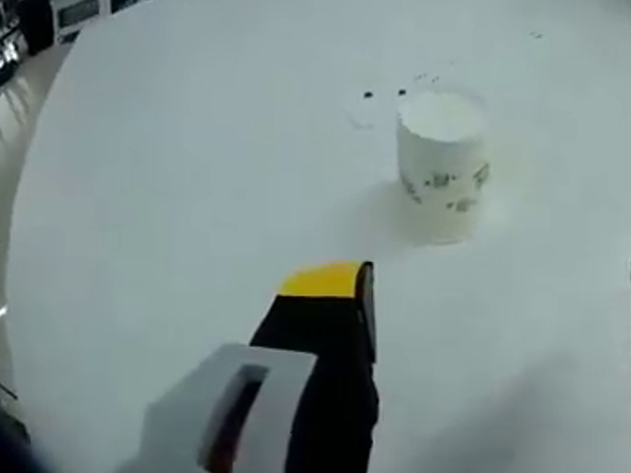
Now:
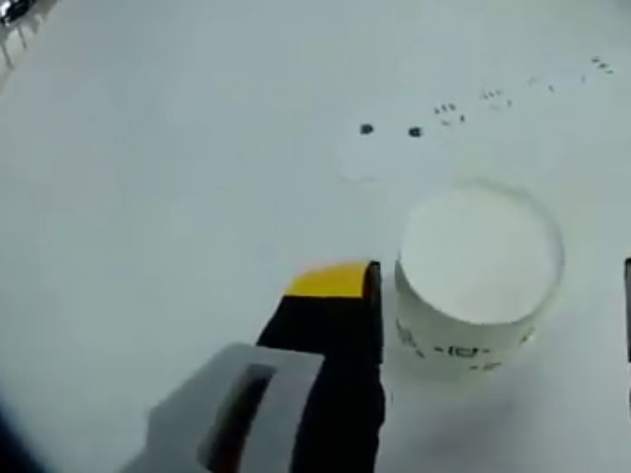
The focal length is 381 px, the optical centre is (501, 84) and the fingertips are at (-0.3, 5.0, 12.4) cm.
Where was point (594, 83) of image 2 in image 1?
[548, 65]
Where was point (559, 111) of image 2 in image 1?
[521, 93]
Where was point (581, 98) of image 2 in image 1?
[538, 79]
